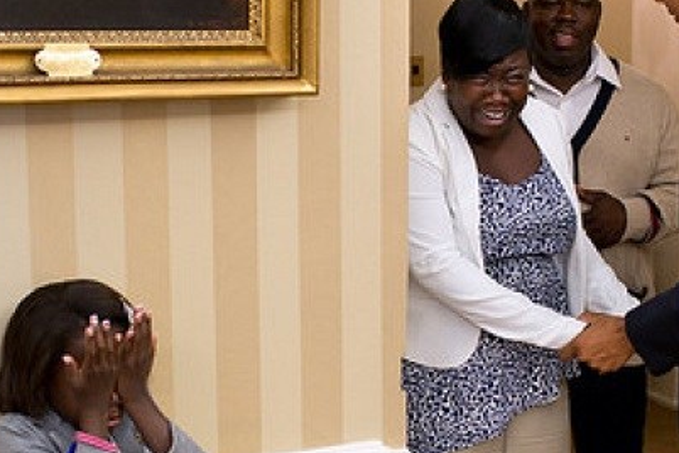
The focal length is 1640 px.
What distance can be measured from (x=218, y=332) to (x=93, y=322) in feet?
1.10

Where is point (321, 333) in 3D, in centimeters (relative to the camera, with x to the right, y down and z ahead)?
(-3, 17, 259)

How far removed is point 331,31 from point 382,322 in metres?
0.48

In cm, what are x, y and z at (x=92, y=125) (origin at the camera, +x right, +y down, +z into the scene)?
(-35, -14, 234)

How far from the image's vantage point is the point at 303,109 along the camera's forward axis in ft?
8.25

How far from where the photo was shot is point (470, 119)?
10.2 feet

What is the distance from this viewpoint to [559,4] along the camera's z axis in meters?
3.88

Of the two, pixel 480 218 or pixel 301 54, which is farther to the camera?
pixel 480 218

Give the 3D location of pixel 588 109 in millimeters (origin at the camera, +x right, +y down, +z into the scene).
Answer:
(592, -279, 3884)

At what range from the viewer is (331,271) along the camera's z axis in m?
2.58

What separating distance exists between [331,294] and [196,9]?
52 centimetres

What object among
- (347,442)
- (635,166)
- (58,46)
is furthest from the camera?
(635,166)

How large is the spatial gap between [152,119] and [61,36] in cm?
21

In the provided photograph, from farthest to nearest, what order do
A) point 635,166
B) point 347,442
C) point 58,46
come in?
point 635,166, point 347,442, point 58,46

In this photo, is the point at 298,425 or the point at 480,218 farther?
the point at 480,218

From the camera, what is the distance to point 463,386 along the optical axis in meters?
3.10

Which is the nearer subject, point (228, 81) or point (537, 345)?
point (228, 81)

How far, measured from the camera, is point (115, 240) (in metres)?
2.38

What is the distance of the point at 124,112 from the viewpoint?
7.75 ft

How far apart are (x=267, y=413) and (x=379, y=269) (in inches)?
11.5

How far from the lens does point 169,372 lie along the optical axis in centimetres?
245

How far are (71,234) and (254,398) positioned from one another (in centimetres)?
41

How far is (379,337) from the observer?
8.71 ft
